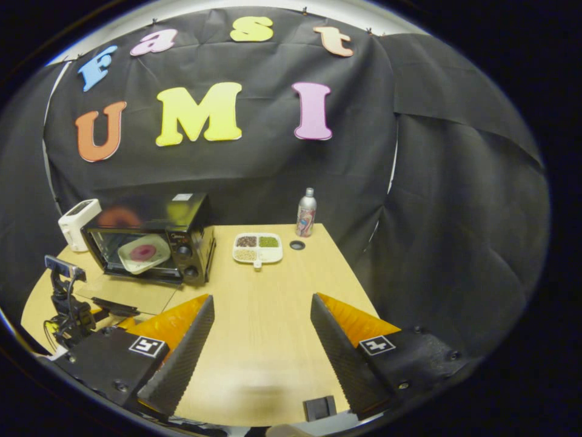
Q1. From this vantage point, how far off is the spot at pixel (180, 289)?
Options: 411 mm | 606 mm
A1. 411 mm

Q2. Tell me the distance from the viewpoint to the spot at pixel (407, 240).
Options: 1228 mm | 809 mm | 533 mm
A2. 809 mm

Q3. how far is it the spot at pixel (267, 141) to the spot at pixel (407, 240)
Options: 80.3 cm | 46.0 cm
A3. 80.3 cm

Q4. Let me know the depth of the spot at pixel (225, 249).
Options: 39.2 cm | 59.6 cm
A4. 59.6 cm

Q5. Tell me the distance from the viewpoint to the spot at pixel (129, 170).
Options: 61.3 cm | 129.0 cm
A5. 61.3 cm

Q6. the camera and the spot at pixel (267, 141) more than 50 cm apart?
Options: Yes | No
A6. Yes

